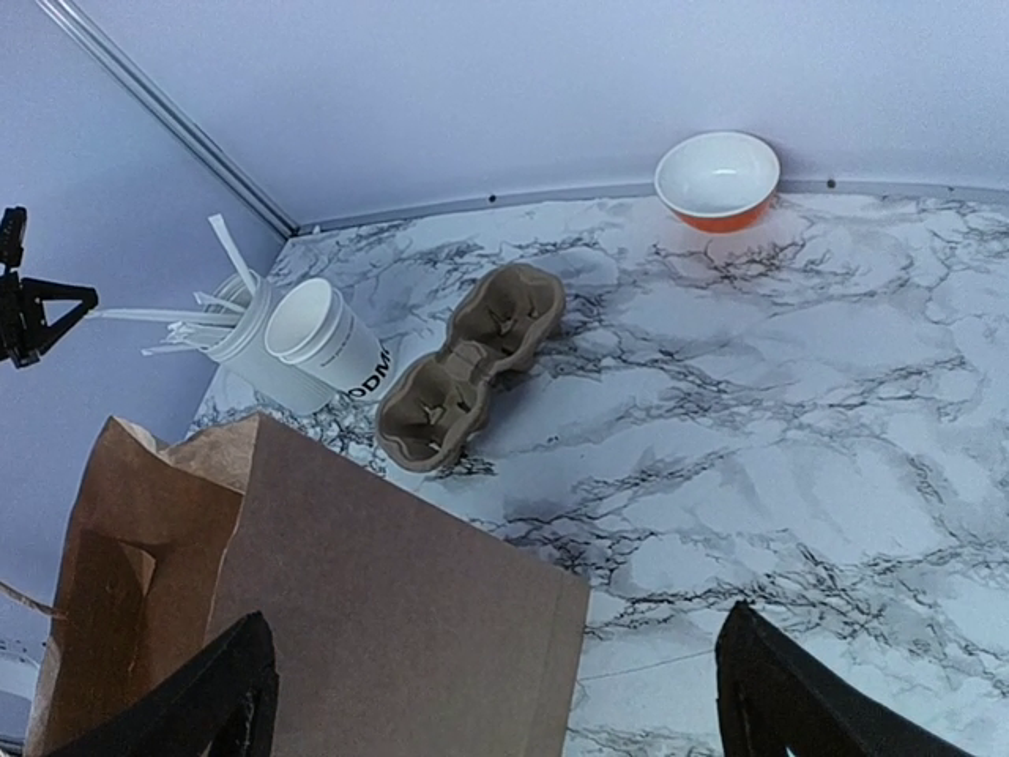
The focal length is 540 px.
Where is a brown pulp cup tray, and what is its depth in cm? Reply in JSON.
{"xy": [435, 406], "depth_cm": 51.6}
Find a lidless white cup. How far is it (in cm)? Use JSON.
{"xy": [317, 335], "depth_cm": 48.2}
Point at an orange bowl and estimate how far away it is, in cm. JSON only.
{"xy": [716, 180], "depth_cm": 47.3}
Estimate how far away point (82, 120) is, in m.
0.59
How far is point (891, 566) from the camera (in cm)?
27.8
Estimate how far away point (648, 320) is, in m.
0.47
